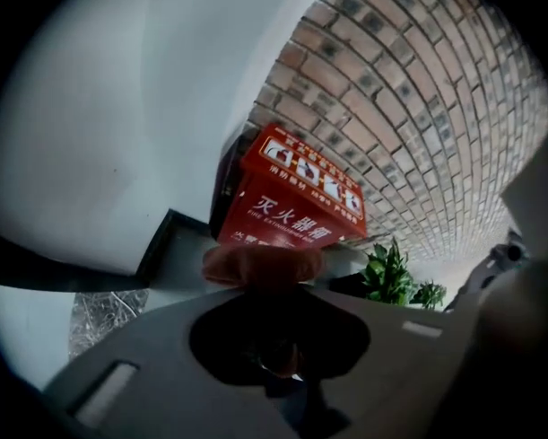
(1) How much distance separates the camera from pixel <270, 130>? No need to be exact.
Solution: About 30 cm from the camera.
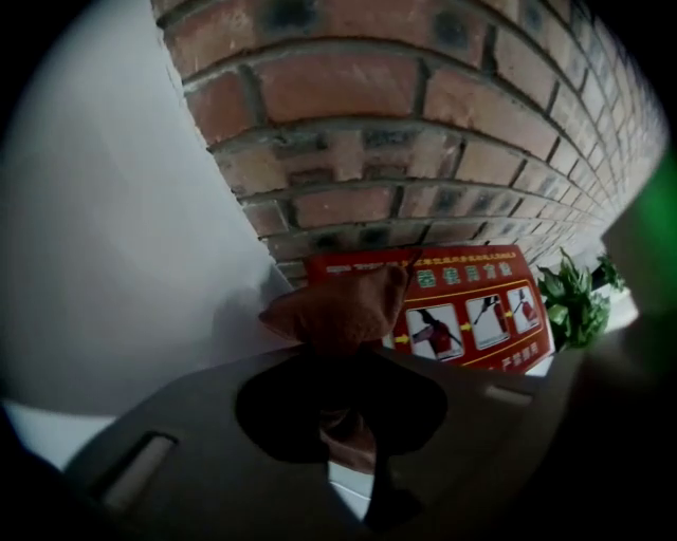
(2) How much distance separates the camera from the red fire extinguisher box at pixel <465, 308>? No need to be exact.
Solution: About 16 cm from the camera.
